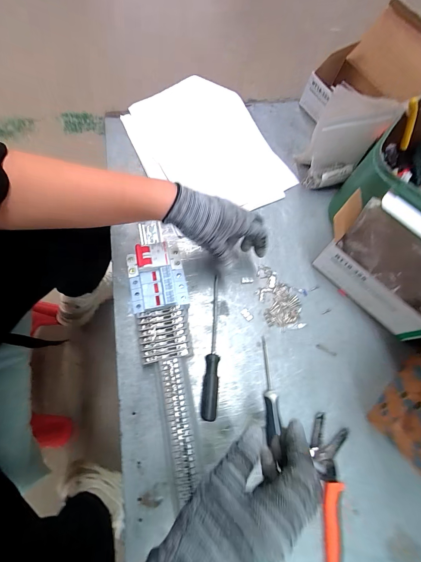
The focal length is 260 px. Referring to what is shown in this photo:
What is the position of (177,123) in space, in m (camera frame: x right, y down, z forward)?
(-0.070, -0.331, 0.538)

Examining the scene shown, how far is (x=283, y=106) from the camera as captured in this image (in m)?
0.549

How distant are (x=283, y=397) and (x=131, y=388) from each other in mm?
211

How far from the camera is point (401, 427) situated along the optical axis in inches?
12.92

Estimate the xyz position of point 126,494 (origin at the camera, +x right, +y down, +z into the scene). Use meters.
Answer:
(-0.103, 0.258, 0.323)

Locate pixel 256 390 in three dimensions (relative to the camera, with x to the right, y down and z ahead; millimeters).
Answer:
(63, 153, 377)

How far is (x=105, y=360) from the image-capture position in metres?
0.736

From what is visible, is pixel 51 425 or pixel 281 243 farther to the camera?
pixel 51 425

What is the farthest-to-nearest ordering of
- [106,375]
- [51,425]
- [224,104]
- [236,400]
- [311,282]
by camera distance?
[106,375] → [51,425] → [224,104] → [311,282] → [236,400]

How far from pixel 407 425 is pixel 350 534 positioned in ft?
0.487

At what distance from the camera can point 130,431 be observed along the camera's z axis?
1.129 ft

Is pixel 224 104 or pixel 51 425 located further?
pixel 51 425

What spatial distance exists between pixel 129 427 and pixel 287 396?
0.217m

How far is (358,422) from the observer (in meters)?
0.376

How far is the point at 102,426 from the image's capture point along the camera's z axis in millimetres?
671

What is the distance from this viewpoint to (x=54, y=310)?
2.354ft

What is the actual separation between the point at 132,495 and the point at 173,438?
0.312 feet

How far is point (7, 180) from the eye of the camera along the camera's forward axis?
0.263 meters

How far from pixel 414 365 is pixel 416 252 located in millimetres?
166

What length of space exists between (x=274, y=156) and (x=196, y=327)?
14.13 inches

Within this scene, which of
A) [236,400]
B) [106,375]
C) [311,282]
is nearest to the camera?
[236,400]

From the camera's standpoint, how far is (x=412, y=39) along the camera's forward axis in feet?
1.466
